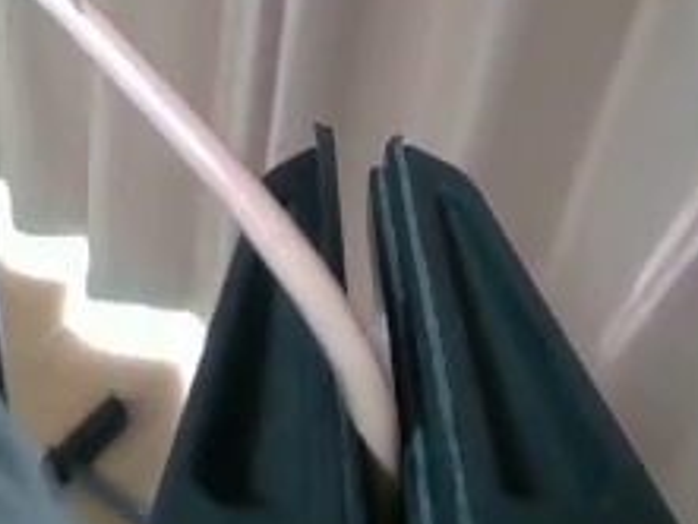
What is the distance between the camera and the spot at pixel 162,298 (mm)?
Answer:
1199 mm.
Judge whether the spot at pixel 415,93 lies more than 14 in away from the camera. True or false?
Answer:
True.
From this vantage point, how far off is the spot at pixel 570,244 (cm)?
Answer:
87.9 cm.
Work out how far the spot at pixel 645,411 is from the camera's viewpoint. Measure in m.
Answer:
0.950 m.
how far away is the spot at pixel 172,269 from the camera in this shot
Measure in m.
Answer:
1.150 m.
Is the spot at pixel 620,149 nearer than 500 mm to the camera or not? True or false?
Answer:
False.
